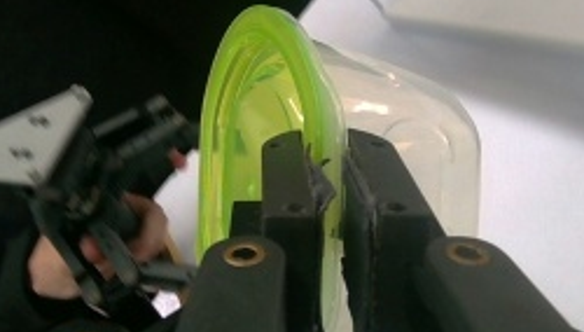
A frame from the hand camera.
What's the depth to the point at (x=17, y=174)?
about 0.29m
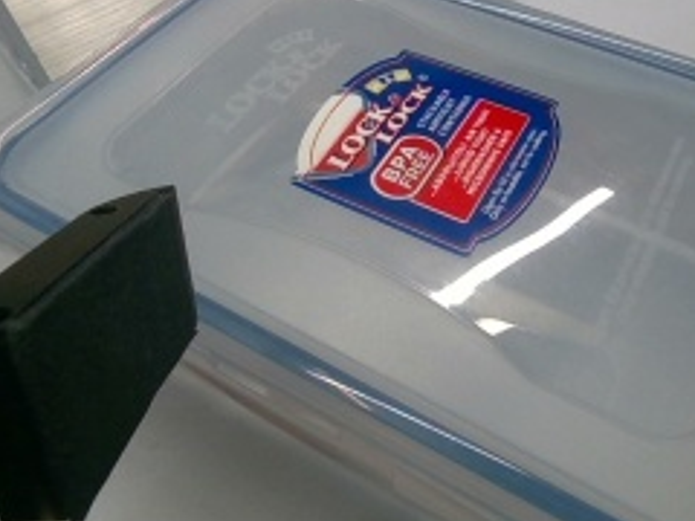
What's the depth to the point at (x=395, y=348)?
about 0.18m
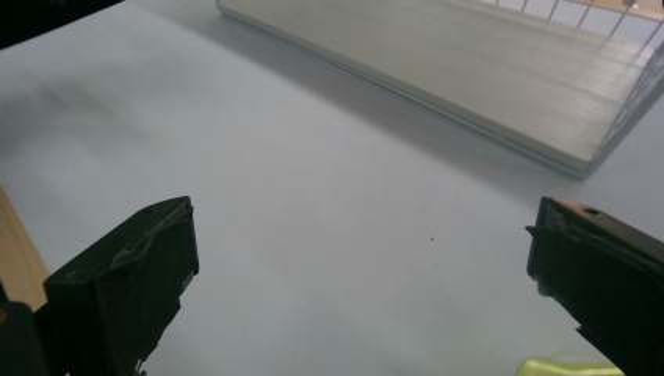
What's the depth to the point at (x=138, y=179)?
about 0.26m
